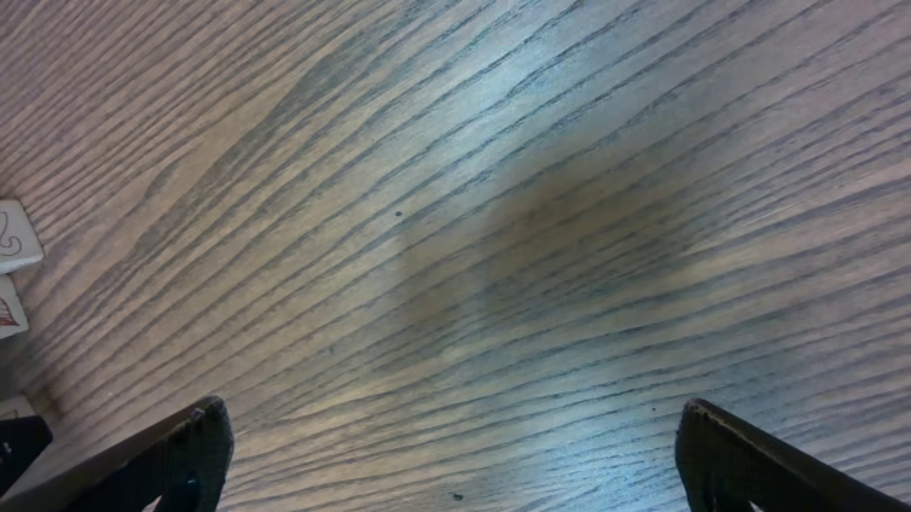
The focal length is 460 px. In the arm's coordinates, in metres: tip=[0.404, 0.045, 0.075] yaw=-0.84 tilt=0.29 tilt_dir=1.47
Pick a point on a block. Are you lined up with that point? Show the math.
Block: pixel (26, 242)
Where the gripper would land: (494, 301)
Gap right in the picture ≈ -0.218 m
Gap up in the picture ≈ 0.013 m
Picture right, in the arm's axes = (cos(yaw), sin(yaw)) = (cos(-0.84), sin(-0.84)) = (0.667, -0.745)
Picture up, in the arm's axes = (-sin(yaw), cos(yaw)) = (0.745, 0.667)
Move = gap right × picture right + gap up × picture up = -0.218 × (0.667, -0.745) + 0.013 × (0.745, 0.667) = (-0.136, 0.171) m
New position = tip + move = (0.404, 0.045) + (-0.136, 0.171) = (0.268, 0.216) m
Distance to move = √((-0.136)² + 0.171²) = 0.218 m
Lined up (within 0.02 m)? 0.218 ≥ 0.02, so no
